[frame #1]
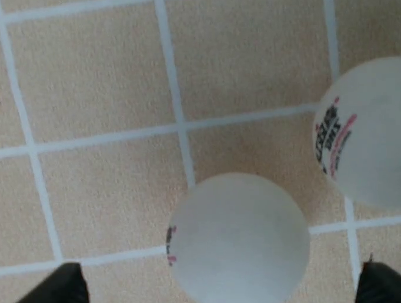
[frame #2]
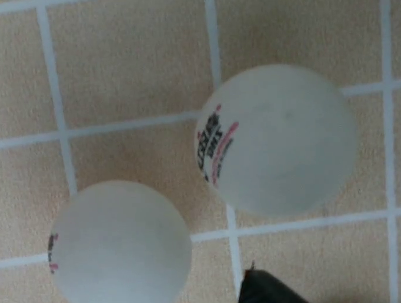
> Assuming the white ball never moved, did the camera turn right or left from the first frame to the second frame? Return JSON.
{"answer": "right"}
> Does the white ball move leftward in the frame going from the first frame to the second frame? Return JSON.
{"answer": "yes"}
